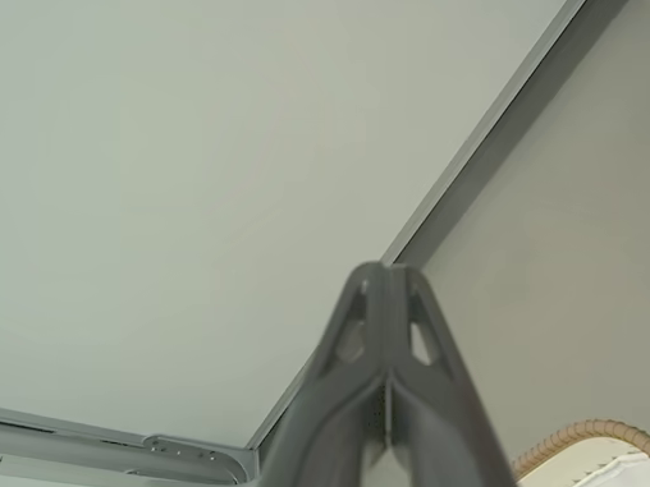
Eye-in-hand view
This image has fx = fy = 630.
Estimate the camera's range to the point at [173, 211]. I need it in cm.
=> It's about 75.7 cm away.
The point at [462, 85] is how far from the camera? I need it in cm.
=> Somewhere near 71.4 cm.
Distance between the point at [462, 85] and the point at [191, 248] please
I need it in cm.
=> Just about 38.4 cm.
